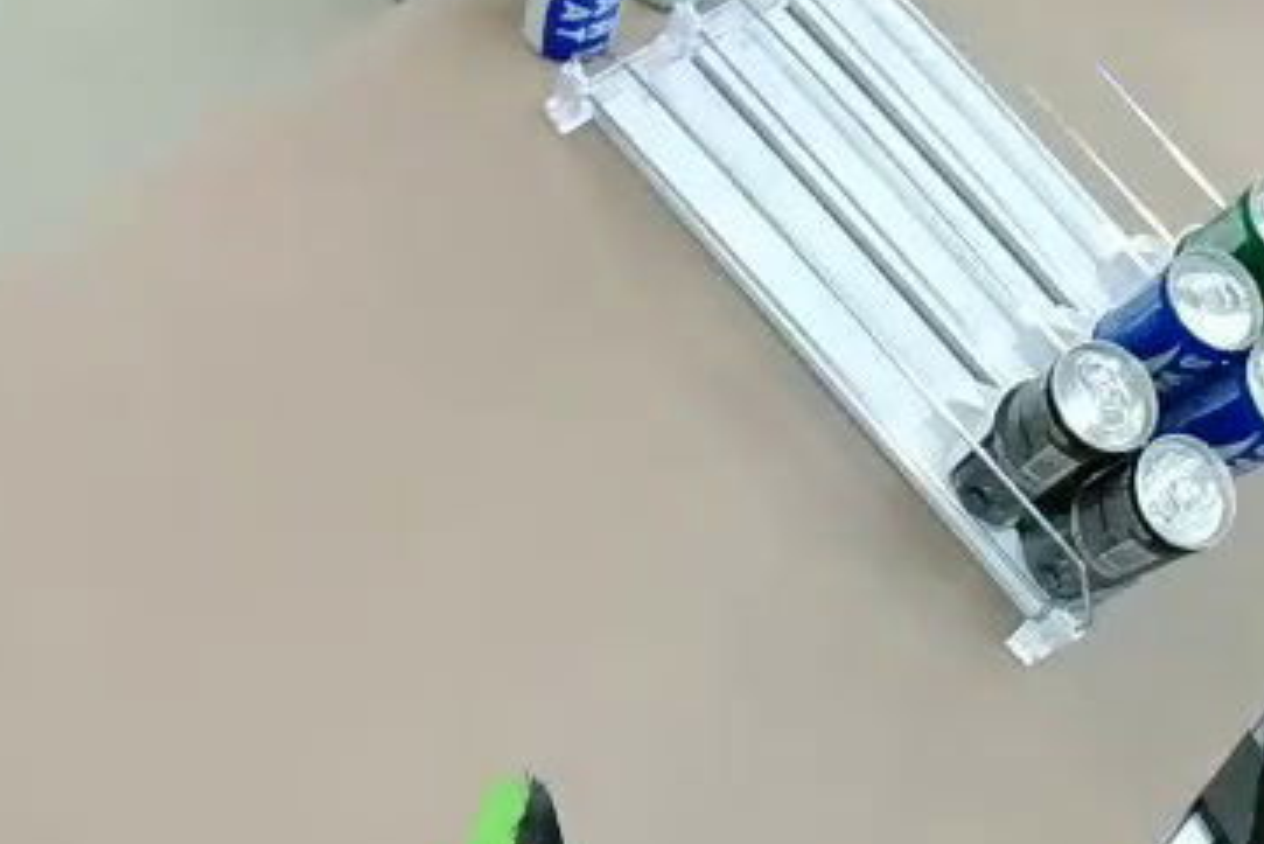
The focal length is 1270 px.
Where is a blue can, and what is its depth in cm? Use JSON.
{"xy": [1192, 316], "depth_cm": 54.8}
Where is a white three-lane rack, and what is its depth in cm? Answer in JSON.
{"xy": [905, 229], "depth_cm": 67.8}
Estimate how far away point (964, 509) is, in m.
0.633
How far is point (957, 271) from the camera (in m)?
0.678
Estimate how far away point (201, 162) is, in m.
0.572
